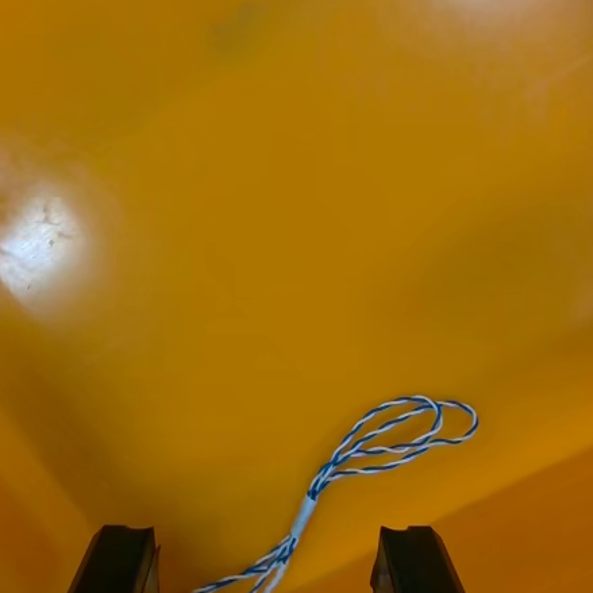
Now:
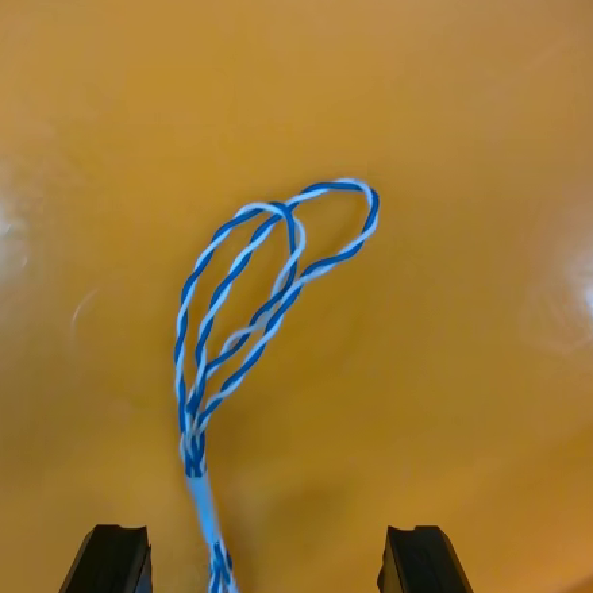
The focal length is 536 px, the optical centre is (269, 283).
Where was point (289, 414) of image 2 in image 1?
[397, 279]
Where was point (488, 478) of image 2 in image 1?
[524, 347]
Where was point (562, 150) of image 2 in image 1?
[578, 124]
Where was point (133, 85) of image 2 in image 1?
[337, 67]
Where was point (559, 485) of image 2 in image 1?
[574, 360]
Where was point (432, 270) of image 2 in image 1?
[495, 192]
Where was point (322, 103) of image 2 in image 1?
[439, 85]
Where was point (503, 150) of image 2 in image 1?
[542, 121]
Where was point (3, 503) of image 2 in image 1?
[207, 323]
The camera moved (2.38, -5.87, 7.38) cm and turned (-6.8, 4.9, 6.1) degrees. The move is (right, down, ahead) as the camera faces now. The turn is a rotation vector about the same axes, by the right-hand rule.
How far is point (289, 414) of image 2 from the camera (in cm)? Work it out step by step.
Match in image 1: (397, 279)
Lens distortion: small
With the camera's turn undone = (397, 279) rotated by (6.8, -4.9, -6.1) degrees = (346, 205)
Disparity in y = 205 - 414 = -209 px
Pixels from centre = 205 - 283 = -78 px
Depth = (focal length * move down - pixels from centre * move ahead) / disparity = (536 * (-5.87) - (-78) * 7.38) / (-209) = (-3146.32 - (-575.64)) / (-209) = -2570.68 / (-209) = 12.3 cm
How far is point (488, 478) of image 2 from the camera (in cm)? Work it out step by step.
Match in image 1: (524, 347)
Lens distortion: small
With the camera's turn undone = (524, 347) rotated by (6.8, -4.9, -6.1) degrees = (471, 258)
Disparity in y = 258 - 478 = -220 px
Pixels from centre = 258 - 283 = -25 px
Depth = (focal length * move down - pixels from centre * move ahead) / disparity = (536 * (-5.87) - (-25) * 7.38) / (-220) = (-3146.32 - (-184.5)) / (-220) = -2961.82 / (-220) = 13.5 cm
